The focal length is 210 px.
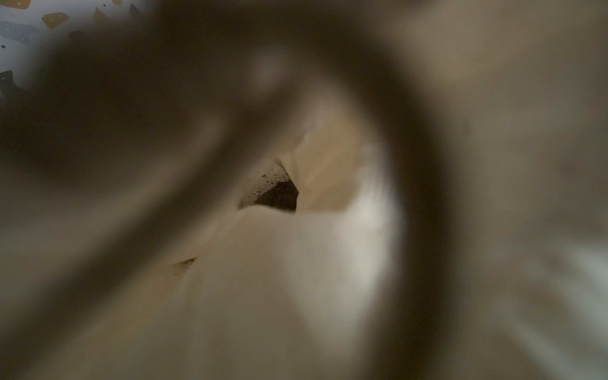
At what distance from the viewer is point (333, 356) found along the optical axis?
0.078 m

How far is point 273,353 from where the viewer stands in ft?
0.244
